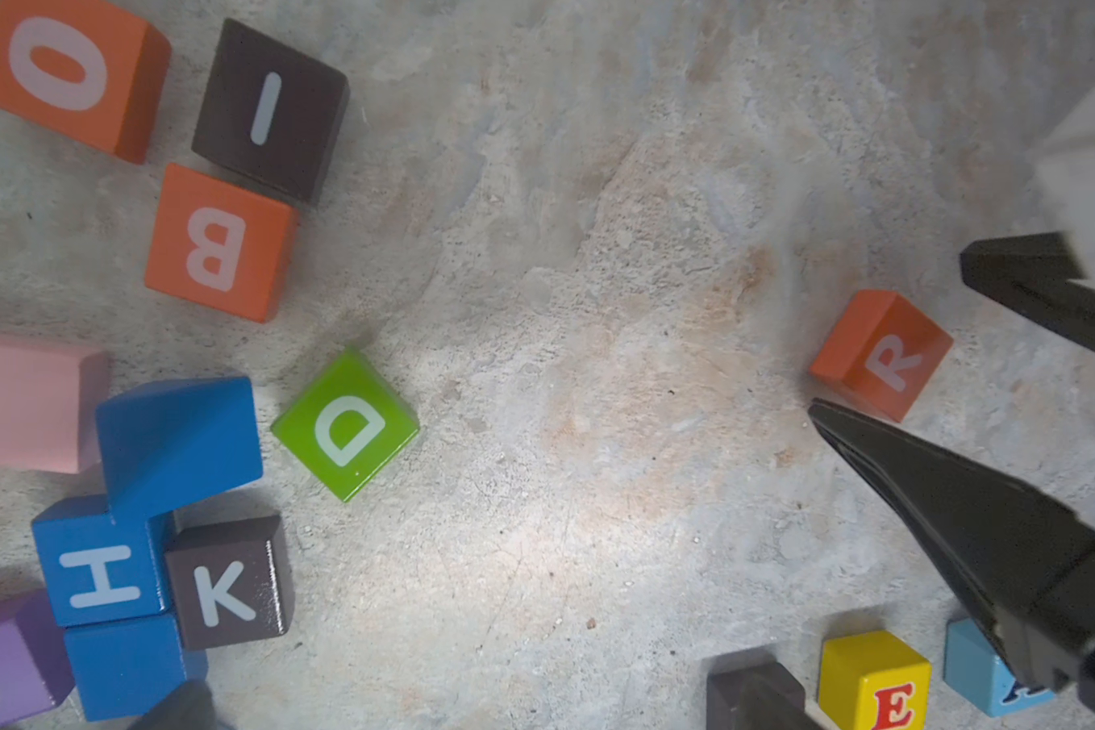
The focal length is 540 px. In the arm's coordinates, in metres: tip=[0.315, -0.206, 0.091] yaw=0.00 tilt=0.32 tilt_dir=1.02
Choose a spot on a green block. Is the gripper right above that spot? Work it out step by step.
Green block: pixel (348, 427)
Going straight down, the gripper lands at: (437, 508)
Offset right in the picture ≈ -0.025 m
Offset up in the picture ≈ 0.030 m
Picture right, in the arm's axes = (cos(yaw), sin(yaw)) = (cos(0.00), sin(0.00)) = (1.000, 0.000)
Picture up, in the arm's axes = (-sin(yaw), cos(yaw)) = (0.000, 1.000)
Move = offset right × picture right + offset up × picture up = -0.025 × (1.000, 0.000) + 0.030 × (0.000, 1.000) = (-0.025, 0.030) m
Target = tip + move = (0.315, -0.206) + (-0.025, 0.030) = (0.290, -0.176) m
Length of the move = √((-0.025)² + 0.030²) = 0.039 m
Lined up (within 0.02 m)? 0.039 ≥ 0.02, so no
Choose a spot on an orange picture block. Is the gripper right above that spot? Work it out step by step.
Orange picture block: pixel (885, 346)
Going straight down, the gripper lands at: (437, 508)
Offset right in the picture ≈ 0.142 m
Offset up in the picture ≈ 0.047 m
Picture right, in the arm's axes = (cos(yaw), sin(yaw)) = (cos(0.00), sin(0.00)) = (1.000, 0.000)
Picture up, in the arm's axes = (-sin(yaw), cos(yaw)) = (0.000, 1.000)
Move = offset right × picture right + offset up × picture up = 0.142 × (1.000, 0.000) + 0.047 × (0.000, 1.000) = (0.142, 0.047) m
Target = tip + move = (0.315, -0.206) + (0.142, 0.047) = (0.457, -0.159) m
Length of the move = √(0.142² + 0.047²) = 0.150 m
Lined up (within 0.02 m)? 0.150 ≥ 0.02, so no
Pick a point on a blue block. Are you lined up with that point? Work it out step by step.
Blue block: pixel (101, 554)
Going straight down, the gripper lands at: (437, 508)
Offset right in the picture ≈ -0.091 m
Offset up in the picture ≈ 0.000 m
Picture right, in the arm's axes = (cos(yaw), sin(yaw)) = (cos(0.00), sin(0.00)) = (1.000, 0.000)
Picture up, in the arm's axes = (-sin(yaw), cos(yaw)) = (0.000, 1.000)
Move = offset right × picture right + offset up × picture up = -0.091 × (1.000, 0.000) + 0.000 × (0.000, 1.000) = (-0.091, 0.000) m
Target = tip + move = (0.315, -0.206) + (-0.091, 0.000) = (0.224, -0.206) m
Length of the move = √((-0.091)² + 0.000²) = 0.091 m
Lined up (within 0.02 m)? 0.091 ≥ 0.02, so no
